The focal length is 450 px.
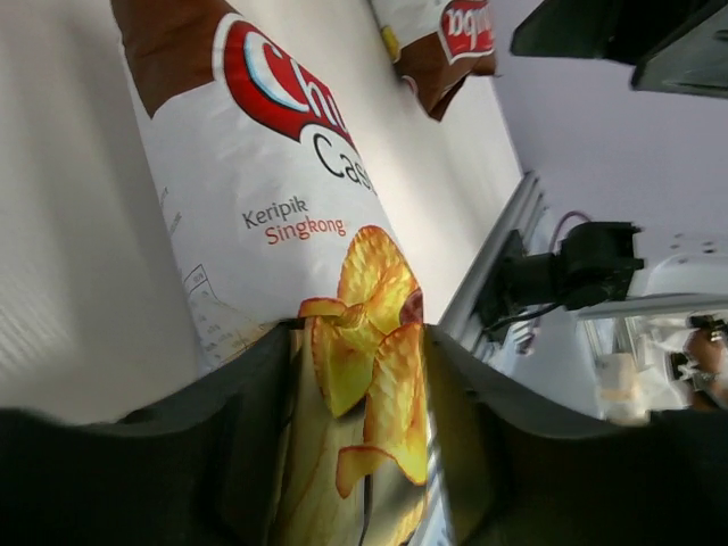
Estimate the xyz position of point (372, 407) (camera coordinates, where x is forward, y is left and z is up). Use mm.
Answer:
(129, -2, -38)

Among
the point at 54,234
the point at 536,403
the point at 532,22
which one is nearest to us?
the point at 536,403

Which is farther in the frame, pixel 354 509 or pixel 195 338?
pixel 195 338

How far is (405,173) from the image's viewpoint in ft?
1.369

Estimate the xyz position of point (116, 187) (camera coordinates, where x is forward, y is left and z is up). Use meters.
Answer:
(0.202, 0.114, 0.041)

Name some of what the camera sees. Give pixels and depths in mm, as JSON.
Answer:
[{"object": "bag", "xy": [284, 192], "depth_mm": 140}]

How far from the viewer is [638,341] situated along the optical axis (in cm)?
139.7

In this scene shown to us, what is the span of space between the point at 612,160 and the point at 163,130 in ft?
2.491

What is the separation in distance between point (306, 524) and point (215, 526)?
0.053 metres

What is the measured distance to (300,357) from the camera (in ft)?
0.422

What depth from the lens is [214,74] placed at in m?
0.146

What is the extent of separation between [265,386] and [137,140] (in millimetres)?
169

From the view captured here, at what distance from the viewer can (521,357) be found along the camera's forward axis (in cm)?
58.9

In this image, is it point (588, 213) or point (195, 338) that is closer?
point (195, 338)

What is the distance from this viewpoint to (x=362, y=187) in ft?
0.540

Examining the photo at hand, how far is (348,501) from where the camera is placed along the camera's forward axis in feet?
0.390

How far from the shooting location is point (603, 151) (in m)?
0.723

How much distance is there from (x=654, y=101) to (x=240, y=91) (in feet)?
2.368
